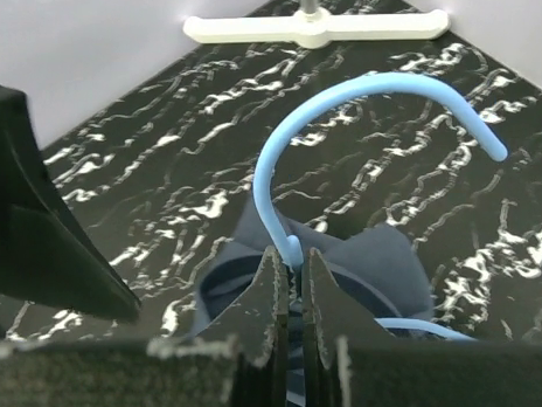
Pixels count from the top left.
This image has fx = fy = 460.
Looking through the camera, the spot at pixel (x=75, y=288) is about 21.8cm away.
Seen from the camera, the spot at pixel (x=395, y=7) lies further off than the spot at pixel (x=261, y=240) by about 15.4cm.
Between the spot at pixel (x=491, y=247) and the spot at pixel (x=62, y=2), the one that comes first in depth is the spot at pixel (x=491, y=247).
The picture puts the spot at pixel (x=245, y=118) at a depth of 61.1cm.
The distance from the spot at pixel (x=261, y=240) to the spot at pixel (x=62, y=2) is 36.8cm.
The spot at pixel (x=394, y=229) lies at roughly 45.8cm from the camera.
